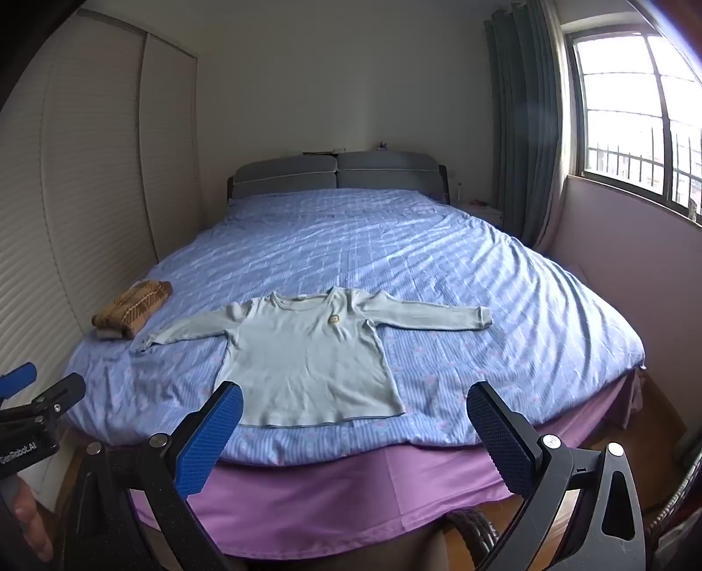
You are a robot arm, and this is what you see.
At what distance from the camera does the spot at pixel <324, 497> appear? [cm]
28.3
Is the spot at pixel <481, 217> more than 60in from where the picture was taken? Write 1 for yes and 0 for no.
1
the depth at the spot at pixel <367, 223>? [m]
1.283
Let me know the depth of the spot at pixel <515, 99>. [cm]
151.1
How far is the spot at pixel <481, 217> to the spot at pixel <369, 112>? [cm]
142.9
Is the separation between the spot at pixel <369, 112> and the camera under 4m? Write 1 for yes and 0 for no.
1
